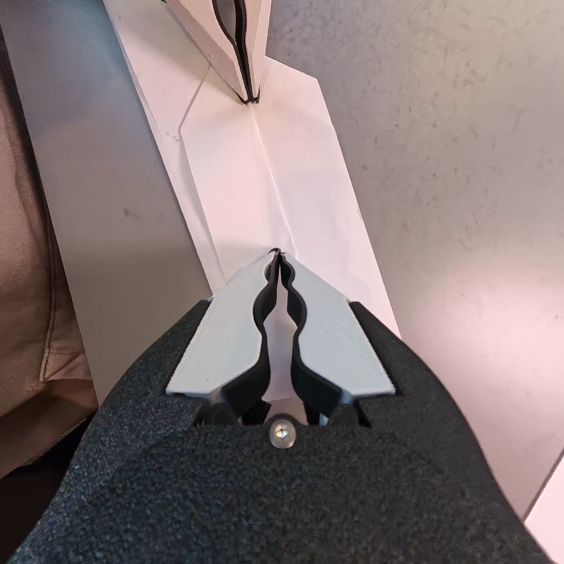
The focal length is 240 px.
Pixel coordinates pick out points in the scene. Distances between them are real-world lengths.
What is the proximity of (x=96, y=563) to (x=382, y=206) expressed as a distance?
176 mm

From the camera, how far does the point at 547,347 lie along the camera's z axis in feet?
0.517

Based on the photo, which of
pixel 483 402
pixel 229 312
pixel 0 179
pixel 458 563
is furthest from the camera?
pixel 483 402

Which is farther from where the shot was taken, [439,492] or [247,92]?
[247,92]

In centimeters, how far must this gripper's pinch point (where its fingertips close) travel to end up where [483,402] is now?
16.6

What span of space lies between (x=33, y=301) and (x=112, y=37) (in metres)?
0.173

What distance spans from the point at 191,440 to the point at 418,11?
246 millimetres

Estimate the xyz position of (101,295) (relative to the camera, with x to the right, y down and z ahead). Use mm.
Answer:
(-119, 9, 155)

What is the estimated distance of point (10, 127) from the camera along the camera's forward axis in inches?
5.67

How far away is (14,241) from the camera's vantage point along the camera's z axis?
0.138m

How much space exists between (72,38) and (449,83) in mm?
236

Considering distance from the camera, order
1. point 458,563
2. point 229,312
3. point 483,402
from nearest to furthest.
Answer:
point 458,563 → point 229,312 → point 483,402

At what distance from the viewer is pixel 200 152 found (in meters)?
0.151

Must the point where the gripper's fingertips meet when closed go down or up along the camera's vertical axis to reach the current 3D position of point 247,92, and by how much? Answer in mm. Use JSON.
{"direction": "up", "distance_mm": 100}

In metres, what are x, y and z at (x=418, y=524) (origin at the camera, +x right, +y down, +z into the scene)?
(0.023, 0.041, 0.040)

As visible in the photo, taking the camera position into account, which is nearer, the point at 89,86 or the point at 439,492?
the point at 439,492

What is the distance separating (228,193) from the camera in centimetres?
15.3

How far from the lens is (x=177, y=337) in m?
0.080

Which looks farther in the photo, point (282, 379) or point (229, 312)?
point (282, 379)

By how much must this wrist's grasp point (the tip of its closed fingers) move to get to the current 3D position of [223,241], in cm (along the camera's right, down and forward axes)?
(-3.8, -1.2, 0.2)

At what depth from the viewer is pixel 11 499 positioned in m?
0.224

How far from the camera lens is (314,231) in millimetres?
154

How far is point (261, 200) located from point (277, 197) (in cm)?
1.0

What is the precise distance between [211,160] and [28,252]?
125 millimetres

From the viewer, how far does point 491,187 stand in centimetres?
15.3

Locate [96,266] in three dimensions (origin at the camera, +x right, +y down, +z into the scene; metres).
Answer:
(-0.121, -0.010, 0.154)

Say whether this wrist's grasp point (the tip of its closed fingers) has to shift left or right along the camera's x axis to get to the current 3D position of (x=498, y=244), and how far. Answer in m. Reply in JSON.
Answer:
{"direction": "right", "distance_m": 0.142}
